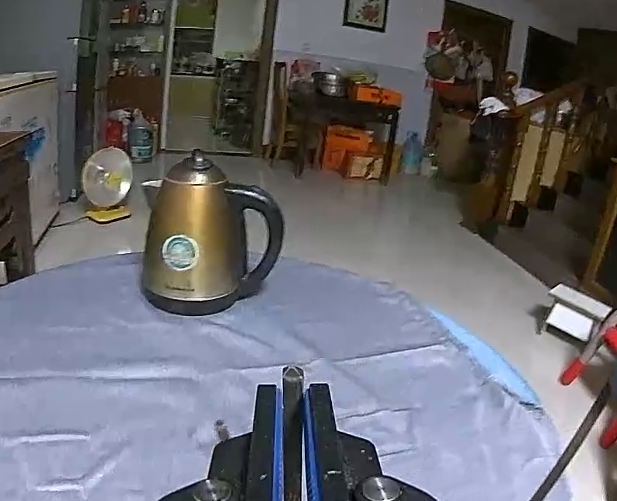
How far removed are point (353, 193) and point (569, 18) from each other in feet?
13.207

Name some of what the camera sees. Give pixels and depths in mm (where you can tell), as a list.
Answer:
- gold electric kettle [200, 239]: 665 mm
- thin metal utensil handle [291, 387]
- round grey-clothed table [99, 378]: 519 mm

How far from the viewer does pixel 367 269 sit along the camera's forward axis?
8.144 feet

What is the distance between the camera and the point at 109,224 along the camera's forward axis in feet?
8.528

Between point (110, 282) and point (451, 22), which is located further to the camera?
point (451, 22)

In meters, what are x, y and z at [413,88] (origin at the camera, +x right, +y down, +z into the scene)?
(1.164, -1.786, 4.947)

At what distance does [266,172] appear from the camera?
4191 millimetres

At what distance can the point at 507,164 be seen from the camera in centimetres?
320.5

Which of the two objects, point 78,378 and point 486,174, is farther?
point 486,174

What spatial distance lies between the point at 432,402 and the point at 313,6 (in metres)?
4.705

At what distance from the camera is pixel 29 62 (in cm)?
244.3

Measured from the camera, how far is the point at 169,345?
608 millimetres

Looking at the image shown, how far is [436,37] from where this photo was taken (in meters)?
4.793

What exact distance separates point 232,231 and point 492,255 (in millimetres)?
2631

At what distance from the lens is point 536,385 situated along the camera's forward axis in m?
1.637

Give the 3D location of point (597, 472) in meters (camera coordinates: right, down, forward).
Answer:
(0.920, 0.678, 1.177)

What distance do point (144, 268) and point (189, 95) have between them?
181.12 inches

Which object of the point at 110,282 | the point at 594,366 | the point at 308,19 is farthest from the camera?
the point at 308,19
